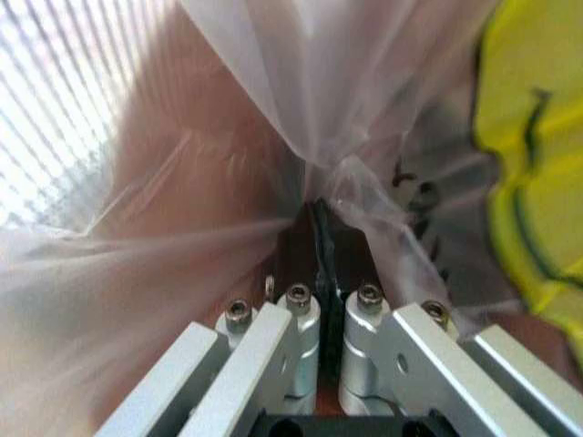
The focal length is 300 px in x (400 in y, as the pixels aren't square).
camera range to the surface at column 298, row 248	109 mm
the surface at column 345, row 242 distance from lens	112 mm
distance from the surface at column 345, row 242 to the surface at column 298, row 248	18 mm
